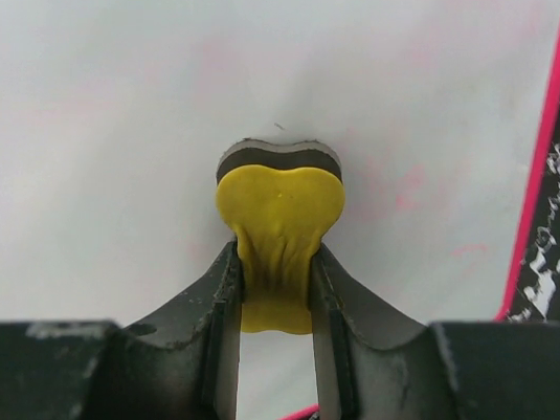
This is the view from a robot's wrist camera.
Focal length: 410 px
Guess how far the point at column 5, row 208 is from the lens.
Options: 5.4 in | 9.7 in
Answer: 5.4 in
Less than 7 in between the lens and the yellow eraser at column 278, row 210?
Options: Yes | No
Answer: Yes
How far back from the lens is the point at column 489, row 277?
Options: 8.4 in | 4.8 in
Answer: 8.4 in
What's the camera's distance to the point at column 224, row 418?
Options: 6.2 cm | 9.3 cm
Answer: 9.3 cm
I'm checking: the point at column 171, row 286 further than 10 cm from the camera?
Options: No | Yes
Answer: Yes
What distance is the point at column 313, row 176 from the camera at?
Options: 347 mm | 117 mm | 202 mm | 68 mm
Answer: 117 mm
